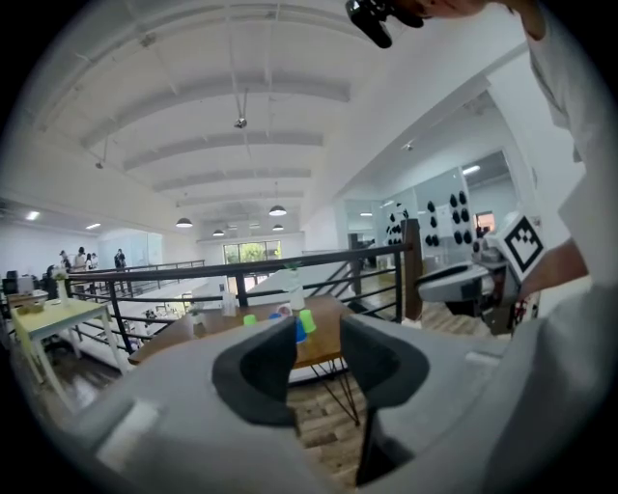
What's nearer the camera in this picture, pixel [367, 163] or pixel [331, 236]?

Pixel [367, 163]

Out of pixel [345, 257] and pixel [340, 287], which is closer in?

Pixel [345, 257]

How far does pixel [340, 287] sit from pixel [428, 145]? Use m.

3.60 meters

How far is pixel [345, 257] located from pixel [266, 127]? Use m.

3.39 meters

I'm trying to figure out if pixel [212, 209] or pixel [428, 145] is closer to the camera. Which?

Pixel [428, 145]

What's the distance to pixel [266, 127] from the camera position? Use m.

2.66 meters

